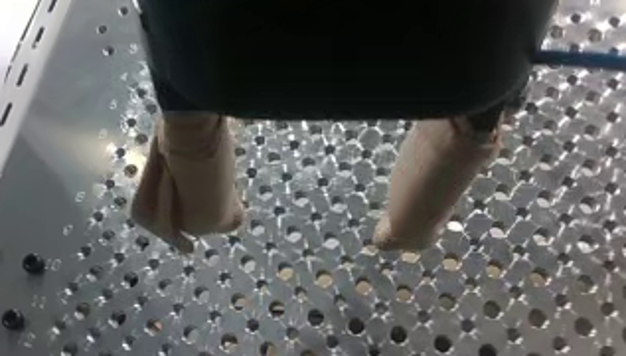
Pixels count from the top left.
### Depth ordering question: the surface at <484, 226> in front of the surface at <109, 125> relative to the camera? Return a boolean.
true

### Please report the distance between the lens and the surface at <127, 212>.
0.327 metres

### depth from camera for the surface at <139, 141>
0.344 metres

